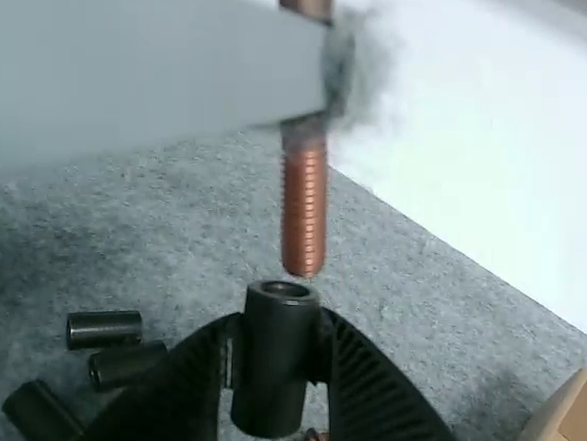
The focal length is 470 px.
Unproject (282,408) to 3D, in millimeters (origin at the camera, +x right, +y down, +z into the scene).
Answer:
(-3, 45, 113)

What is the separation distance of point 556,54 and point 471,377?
0.263m

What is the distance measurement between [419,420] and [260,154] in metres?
0.414

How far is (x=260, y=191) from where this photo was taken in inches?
16.68

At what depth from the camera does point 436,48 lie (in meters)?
0.431

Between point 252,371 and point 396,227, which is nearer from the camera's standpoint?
point 252,371

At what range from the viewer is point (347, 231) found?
0.421m

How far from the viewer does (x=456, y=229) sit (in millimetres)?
468

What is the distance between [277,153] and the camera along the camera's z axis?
0.499 meters

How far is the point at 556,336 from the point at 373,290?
17.9 cm

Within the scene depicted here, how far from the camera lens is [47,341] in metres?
0.232

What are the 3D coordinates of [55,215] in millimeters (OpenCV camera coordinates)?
(-150, -3, 303)

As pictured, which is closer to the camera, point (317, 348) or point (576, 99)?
point (317, 348)

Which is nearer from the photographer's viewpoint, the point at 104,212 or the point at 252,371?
the point at 252,371

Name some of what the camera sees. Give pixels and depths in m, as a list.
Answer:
- sleeve (274, 348): 0.109 m

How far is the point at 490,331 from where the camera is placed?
377 millimetres

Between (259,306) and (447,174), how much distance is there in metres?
0.388

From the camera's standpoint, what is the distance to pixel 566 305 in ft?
1.417
